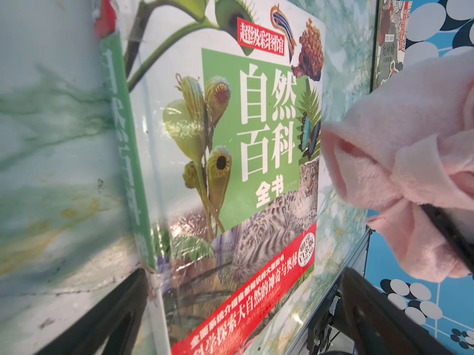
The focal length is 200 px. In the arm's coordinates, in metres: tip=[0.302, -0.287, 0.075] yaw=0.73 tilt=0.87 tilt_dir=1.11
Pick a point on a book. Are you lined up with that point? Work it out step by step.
Book: at (214, 68)
Spot straight below the gripper: (199, 251)
Gap right in the picture ~ 0.014 m
Gap up in the picture ~ 0.097 m
Picture right, in the arm's axes = (cos(yaw), sin(yaw)) = (cos(0.73), sin(0.73)) = (0.745, 0.667)
Picture up, in the arm's axes = (-sin(yaw), cos(yaw)) = (-0.667, 0.745)
Move = gap right * picture right + gap up * picture up = 0.014 * (0.745, 0.667) + 0.097 * (-0.667, 0.745) = (-0.054, 0.082) m
New position = tip + move = (0.302, -0.287) + (-0.054, 0.082) = (0.248, -0.205) m
Length of the move = sqrt((-0.054)**2 + 0.082**2) = 0.098 m
Lined up (within 0.02 m)? 0.098 >= 0.02, so no
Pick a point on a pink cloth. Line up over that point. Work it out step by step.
Pink cloth: at (421, 144)
Spot straight below the gripper: (199, 251)
Gap right in the picture ~ 0.130 m
Gap up in the picture ~ 0.055 m
Picture right, in the arm's axes = (cos(yaw), sin(yaw)) = (cos(0.73), sin(0.73)) = (0.745, 0.667)
Picture up, in the arm's axes = (-sin(yaw), cos(yaw)) = (-0.667, 0.745)
Move = gap right * picture right + gap up * picture up = 0.130 * (0.745, 0.667) + 0.055 * (-0.667, 0.745) = (0.060, 0.128) m
New position = tip + move = (0.302, -0.287) + (0.060, 0.128) = (0.362, -0.159) m
Length of the move = sqrt(0.060**2 + 0.128**2) = 0.141 m
Lined up already (within 0.02 m)? 0.141 >= 0.02, so no
